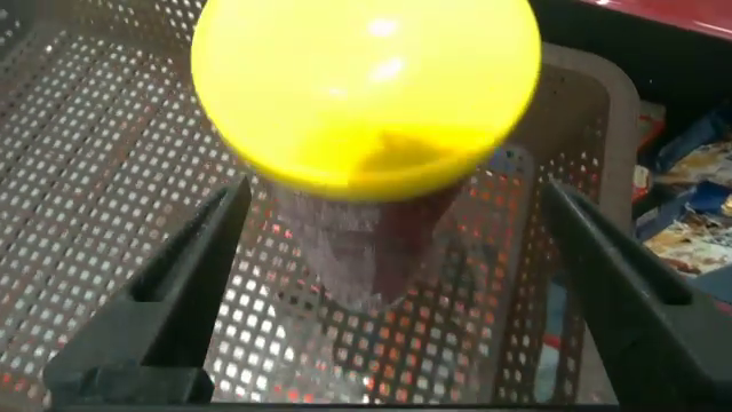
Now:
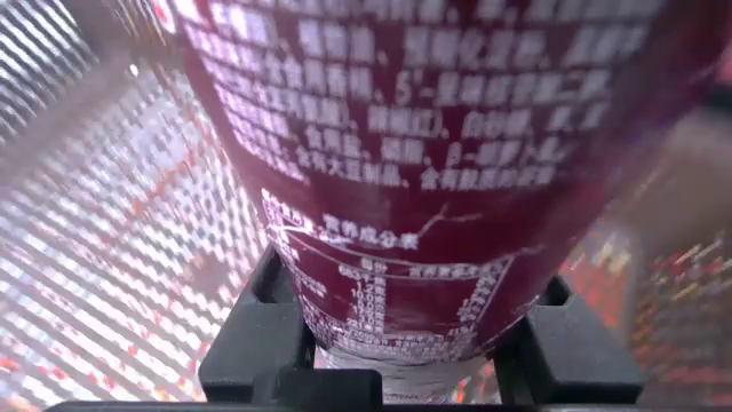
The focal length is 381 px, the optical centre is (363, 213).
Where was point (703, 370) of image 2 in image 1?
hidden
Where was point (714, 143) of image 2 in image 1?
[578, 69]
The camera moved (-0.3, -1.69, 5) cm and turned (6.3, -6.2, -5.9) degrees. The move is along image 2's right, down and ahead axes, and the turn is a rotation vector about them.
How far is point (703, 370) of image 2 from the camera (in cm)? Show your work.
Match in image 1: hidden, so can't triangulate
Depth ≈ 16.3 cm
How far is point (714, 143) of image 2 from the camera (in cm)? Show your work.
Match in image 1: (578, 69)
Lens distortion: small
Corrected for the turn = (578, 69) rotated by (-6.3, 6.2, 5.9) degrees = (640, 132)
Shift in x = 640 − 714 = -74 px
Pixels from centre = 640 − 363 = 277 px
Depth = (focal length × move right − pixels from centre × move ahead) / shift = (381 × (-0.3) − 277 × 5) / (-74) = (-114.3 − 1385) / (-74) = -1499.3 / (-74) = 20.3 cm
